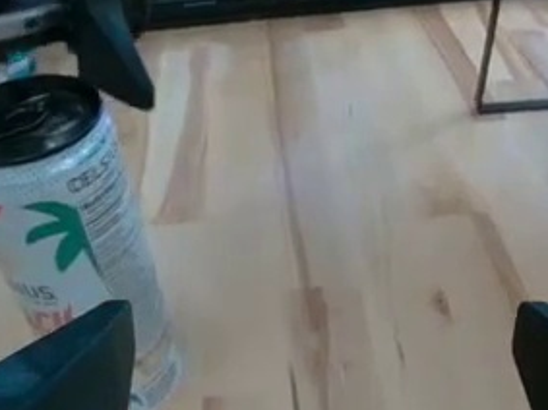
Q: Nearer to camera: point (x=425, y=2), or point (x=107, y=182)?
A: Point (x=107, y=182)
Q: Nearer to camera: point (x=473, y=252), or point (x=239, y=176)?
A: Point (x=473, y=252)
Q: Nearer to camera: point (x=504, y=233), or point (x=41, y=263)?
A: Point (x=41, y=263)
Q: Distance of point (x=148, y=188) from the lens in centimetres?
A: Around 43.4 cm
